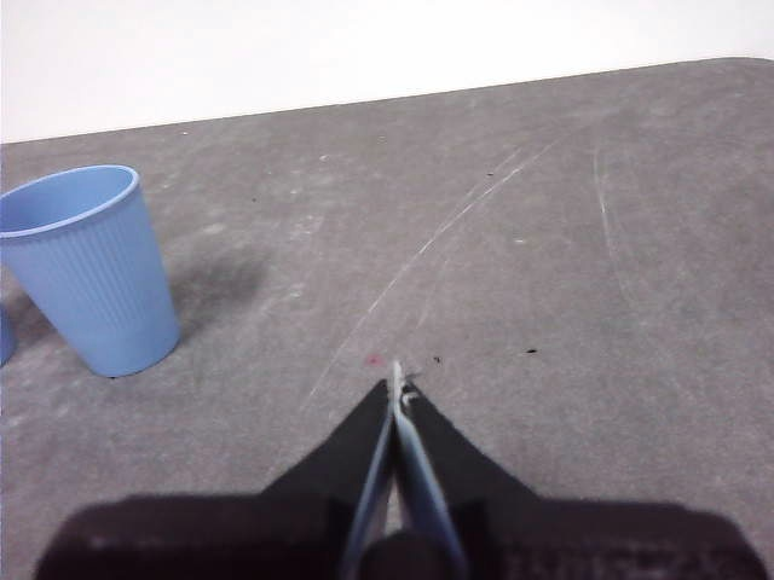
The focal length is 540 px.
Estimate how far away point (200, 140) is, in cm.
67.1
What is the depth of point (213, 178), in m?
0.565
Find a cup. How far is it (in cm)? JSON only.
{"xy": [91, 273], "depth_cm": 28.0}
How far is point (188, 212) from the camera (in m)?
0.505
